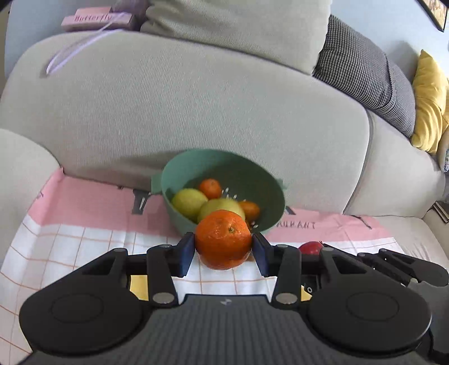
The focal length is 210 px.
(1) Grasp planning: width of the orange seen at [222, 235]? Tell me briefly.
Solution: The orange seen at [222, 235] is approximately 3.8 cm in width.
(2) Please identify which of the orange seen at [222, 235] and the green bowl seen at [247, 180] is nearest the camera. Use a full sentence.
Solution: Of the green bowl seen at [247, 180] and the orange seen at [222, 235], the one nearer the lens is the orange.
